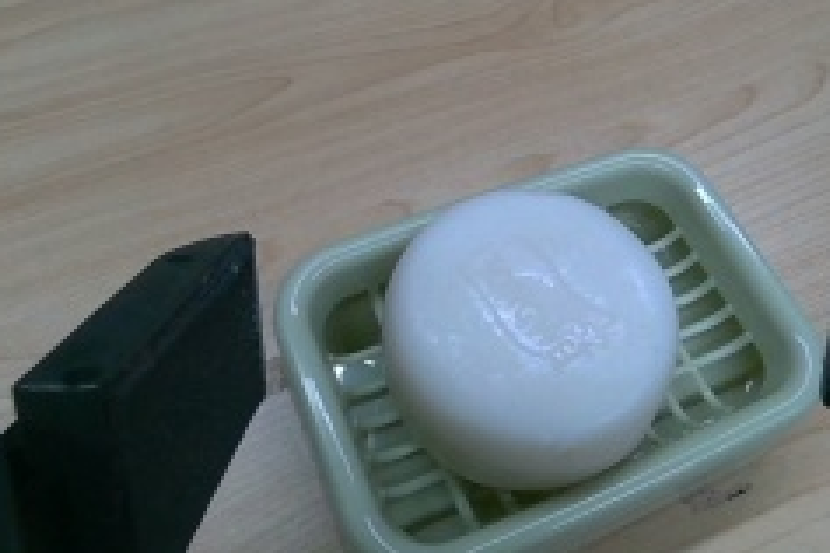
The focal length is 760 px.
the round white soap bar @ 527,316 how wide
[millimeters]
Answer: 60
